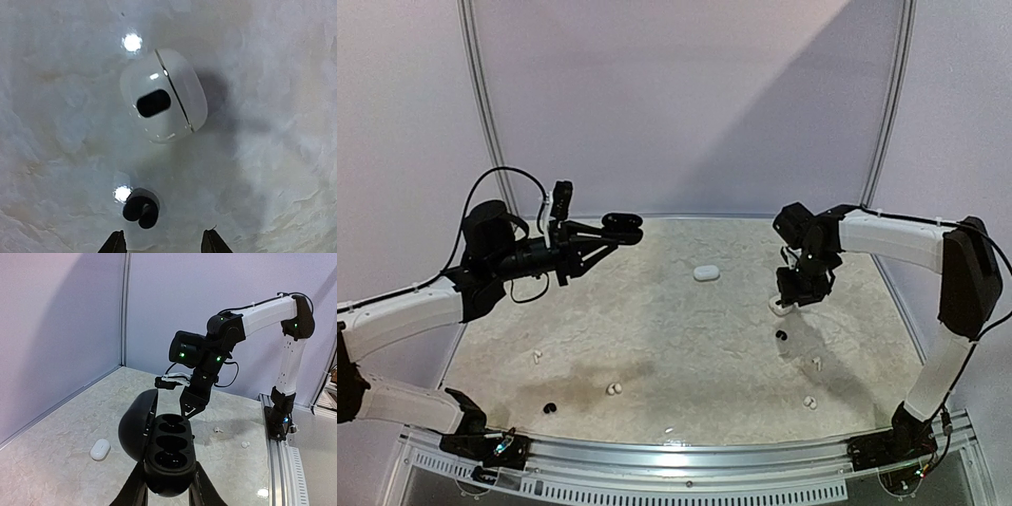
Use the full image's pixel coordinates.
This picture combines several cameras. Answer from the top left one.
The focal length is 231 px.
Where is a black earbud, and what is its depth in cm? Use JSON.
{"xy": [141, 209], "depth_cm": 15.8}
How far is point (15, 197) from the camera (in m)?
0.167
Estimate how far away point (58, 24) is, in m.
0.138
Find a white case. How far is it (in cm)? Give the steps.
Pixel: (163, 95)
Opposite edges: (145, 58), (184, 136)
Apparent span = √((184 − 145)² + (136 − 58)²) = 87 px
Physical span ≈ 4.9 cm
Depth = focal length × physical span ÷ apparent span = 231 × 4.9 ÷ 87 = 13.0 cm
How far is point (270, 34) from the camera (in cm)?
13.8
